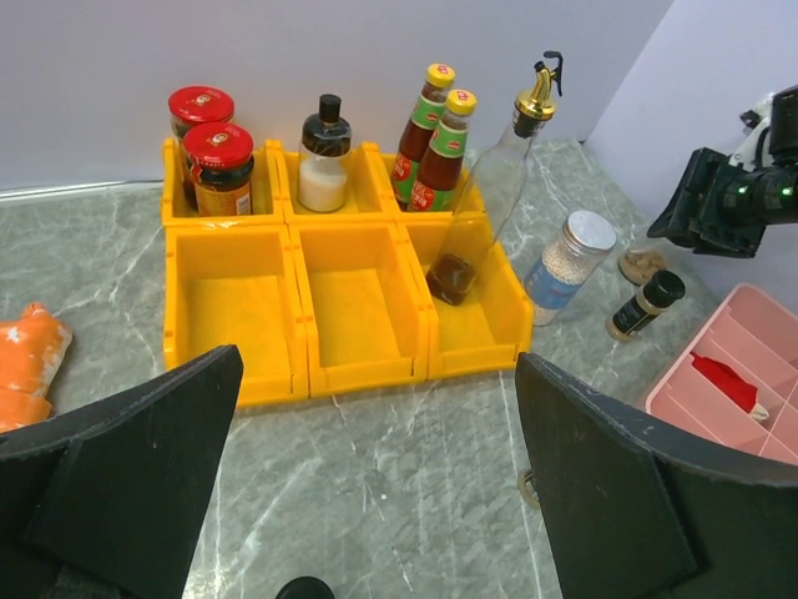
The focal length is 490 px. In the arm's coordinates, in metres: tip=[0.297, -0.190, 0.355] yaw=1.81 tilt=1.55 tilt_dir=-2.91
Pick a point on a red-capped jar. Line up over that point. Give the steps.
Red-capped jar: at (217, 146)
Going straight down, the gripper lands at: (298, 566)
Offset right in the picture: about -0.136 m
Offset up in the picture: about 0.333 m
Picture right, in the arm's axes = (cos(yaw), sin(yaw)) = (cos(1.81), sin(1.81)) = (-0.237, 0.972)
Picture up, in the arm's axes = (-sin(yaw), cos(yaw)) = (-0.972, -0.237)
Move = offset right * picture right + offset up * picture up = -0.136 * (-0.237, 0.972) + 0.333 * (-0.972, -0.237) = (-0.291, -0.211) m
Target = tip + move = (0.297, -0.190) + (-0.291, -0.211) = (0.006, -0.401) m
Distance to move = sqrt((-0.291)^2 + (-0.211)^2) = 0.359 m
Lined up before the move (within 0.02 m)? 0.359 >= 0.02, so no
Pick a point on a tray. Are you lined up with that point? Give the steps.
Tray: at (322, 300)
Going straight down, the gripper lands at: (298, 566)
Offset right in the picture: about -0.012 m (measured parallel to the ground, though from here the point appears right of the landing spot)
Offset up in the picture: about 0.274 m
Picture right, in the arm's axes = (cos(yaw), sin(yaw)) = (cos(1.81), sin(1.81)) = (-0.237, 0.972)
Picture up, in the arm's axes = (-sin(yaw), cos(yaw)) = (-0.972, -0.237)
Move = offset right * picture right + offset up * picture up = -0.012 * (-0.237, 0.972) + 0.274 * (-0.972, -0.237) = (-0.263, -0.077) m
Target = tip + move = (0.297, -0.190) + (-0.263, -0.077) = (0.034, -0.267) m
Distance to move = sqrt((-0.263)^2 + (-0.077)^2) = 0.274 m
Lined up (within 0.02 m)? 0.274 >= 0.02, so no
